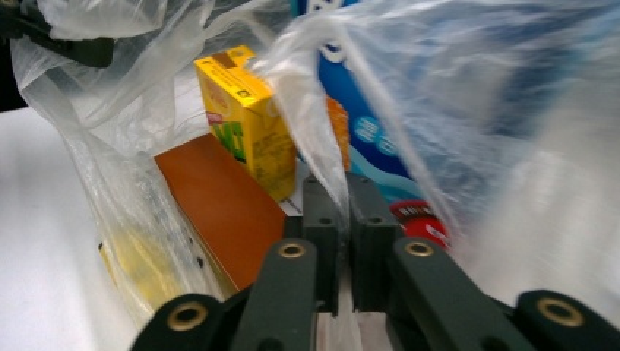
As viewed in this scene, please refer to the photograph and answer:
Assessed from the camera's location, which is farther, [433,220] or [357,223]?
[433,220]

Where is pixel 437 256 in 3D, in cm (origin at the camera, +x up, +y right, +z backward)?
(-1.6, 2.5, -6.3)

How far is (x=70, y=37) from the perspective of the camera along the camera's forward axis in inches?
7.09

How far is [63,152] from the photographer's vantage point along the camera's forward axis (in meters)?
0.296

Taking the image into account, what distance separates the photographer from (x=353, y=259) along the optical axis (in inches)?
3.00

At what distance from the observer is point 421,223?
16.5 centimetres

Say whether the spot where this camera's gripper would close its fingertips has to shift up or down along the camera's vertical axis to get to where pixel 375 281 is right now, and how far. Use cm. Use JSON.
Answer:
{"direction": "down", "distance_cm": 1.8}

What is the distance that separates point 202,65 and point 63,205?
6.65 inches

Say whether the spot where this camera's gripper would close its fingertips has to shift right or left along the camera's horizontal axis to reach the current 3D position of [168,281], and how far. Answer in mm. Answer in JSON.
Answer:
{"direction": "left", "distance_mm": 92}

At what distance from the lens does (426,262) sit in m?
0.061

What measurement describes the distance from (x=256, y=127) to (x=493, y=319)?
0.168m

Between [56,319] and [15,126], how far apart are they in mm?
231

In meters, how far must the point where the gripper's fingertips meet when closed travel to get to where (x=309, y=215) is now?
0.036

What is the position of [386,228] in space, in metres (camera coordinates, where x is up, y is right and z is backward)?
(-0.012, 0.017, -0.071)

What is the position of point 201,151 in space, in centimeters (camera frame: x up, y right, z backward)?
(1.7, -7.7, -22.5)

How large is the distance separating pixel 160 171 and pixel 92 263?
8.3 centimetres

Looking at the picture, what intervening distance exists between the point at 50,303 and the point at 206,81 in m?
0.176

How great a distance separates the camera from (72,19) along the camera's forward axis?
0.177 meters

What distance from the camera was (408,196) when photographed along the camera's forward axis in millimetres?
174

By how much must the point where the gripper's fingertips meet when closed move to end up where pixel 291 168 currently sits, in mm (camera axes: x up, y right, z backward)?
(12, -23, -134)

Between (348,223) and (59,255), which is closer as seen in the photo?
(348,223)

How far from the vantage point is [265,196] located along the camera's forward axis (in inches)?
7.85

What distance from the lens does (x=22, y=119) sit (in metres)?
0.328

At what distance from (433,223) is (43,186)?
0.310 metres

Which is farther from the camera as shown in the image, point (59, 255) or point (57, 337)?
point (59, 255)

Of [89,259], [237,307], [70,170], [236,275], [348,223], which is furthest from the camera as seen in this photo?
[70,170]

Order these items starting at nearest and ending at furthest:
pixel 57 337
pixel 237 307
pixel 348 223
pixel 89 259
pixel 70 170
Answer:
pixel 237 307 < pixel 348 223 < pixel 57 337 < pixel 89 259 < pixel 70 170
